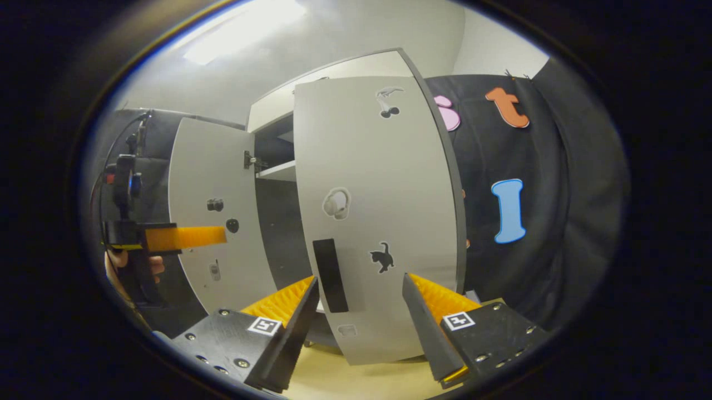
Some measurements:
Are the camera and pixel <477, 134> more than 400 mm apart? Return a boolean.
True
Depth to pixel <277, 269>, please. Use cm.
49.6 cm.
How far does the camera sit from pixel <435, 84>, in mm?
674 mm.
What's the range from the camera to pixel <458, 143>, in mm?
658 mm.
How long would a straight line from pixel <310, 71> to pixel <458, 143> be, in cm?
66.6 cm.
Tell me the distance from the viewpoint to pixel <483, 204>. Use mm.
616 mm.
